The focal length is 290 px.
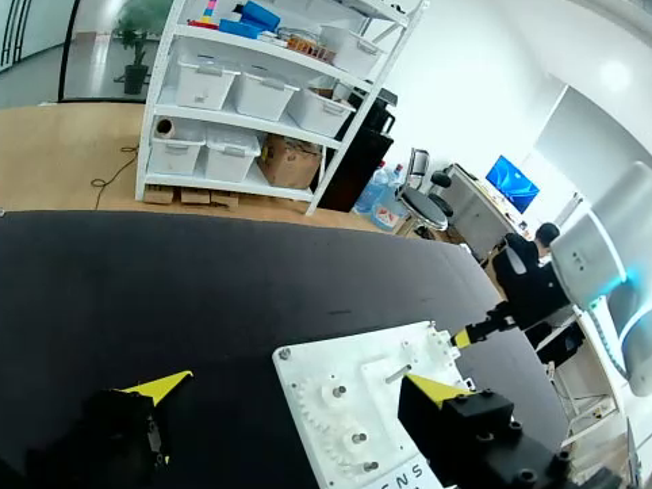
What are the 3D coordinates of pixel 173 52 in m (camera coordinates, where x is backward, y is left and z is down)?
(-1.125, 0.776, -1.078)

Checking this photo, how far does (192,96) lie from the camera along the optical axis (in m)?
1.054

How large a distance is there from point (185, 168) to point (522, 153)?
3727 millimetres

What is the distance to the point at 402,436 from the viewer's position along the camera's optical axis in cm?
26.5

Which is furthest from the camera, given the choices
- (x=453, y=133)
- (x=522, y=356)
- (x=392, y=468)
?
(x=453, y=133)

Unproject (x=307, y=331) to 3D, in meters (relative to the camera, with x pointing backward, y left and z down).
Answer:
(-0.335, 0.021, 0.105)

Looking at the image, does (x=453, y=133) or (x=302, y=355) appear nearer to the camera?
(x=302, y=355)

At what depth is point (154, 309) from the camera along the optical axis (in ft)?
0.828

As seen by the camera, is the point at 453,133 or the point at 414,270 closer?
the point at 414,270

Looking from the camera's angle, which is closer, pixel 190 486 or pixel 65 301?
pixel 190 486

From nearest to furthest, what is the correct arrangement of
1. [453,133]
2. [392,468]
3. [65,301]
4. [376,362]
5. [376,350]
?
[65,301] → [392,468] → [376,362] → [376,350] → [453,133]

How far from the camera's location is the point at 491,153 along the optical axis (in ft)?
9.078

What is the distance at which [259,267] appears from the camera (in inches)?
14.72

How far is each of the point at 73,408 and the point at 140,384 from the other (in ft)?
0.236

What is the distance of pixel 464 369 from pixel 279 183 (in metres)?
1.456

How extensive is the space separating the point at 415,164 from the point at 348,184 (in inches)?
21.71

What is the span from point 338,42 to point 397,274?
4.132 ft

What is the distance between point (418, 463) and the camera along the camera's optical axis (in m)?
0.248

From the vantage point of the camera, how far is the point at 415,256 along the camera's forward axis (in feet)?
2.083

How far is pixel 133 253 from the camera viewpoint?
28.5 cm

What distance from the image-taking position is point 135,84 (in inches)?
69.07

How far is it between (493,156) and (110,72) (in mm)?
4000

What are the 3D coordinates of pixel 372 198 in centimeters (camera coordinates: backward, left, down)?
(-201.7, -33.7, -33.2)
